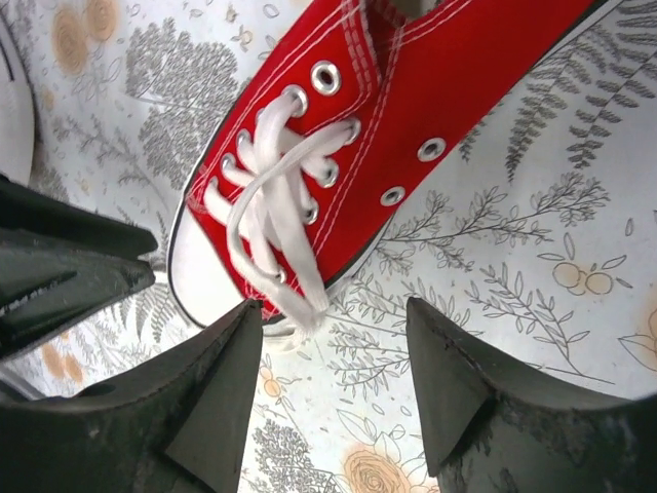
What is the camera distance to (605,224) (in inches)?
5.81

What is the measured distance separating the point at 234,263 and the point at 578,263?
12.6cm

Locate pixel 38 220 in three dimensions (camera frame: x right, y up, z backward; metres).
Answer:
(-0.154, 0.014, -0.236)

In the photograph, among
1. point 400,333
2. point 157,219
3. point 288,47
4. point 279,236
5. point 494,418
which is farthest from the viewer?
point 157,219

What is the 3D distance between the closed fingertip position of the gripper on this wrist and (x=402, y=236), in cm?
5.7

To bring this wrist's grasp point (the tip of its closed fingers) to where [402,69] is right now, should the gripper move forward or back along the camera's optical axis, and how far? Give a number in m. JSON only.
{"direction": "back", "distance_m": 0.022}

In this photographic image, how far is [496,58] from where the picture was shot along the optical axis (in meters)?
0.126

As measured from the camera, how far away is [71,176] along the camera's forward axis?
0.329 metres

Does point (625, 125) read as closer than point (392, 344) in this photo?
Yes

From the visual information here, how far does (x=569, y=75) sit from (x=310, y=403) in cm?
20.0

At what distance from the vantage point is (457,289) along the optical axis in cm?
18.3

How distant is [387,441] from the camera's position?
0.225m

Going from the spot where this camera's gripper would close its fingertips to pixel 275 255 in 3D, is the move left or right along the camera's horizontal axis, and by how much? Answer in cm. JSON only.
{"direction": "left", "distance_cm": 2.2}

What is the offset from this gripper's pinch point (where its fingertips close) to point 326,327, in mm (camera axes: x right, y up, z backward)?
(-2, -21, -79)

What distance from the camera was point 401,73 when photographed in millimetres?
127

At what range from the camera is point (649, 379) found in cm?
15.2

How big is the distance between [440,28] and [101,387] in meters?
0.118

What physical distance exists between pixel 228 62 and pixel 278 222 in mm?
110

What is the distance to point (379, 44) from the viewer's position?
0.124 meters

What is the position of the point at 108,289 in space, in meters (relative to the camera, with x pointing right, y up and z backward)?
(-0.108, -0.021, -0.218)

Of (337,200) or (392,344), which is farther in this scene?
(392,344)

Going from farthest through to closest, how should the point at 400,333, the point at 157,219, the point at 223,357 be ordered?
1. the point at 157,219
2. the point at 400,333
3. the point at 223,357

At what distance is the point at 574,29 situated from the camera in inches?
5.48

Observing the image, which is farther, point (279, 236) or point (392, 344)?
point (392, 344)

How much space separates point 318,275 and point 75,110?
240 mm

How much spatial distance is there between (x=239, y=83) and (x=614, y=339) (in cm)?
19.5

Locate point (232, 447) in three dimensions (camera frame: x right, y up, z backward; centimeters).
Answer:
(-2.4, -4.9, -10.9)
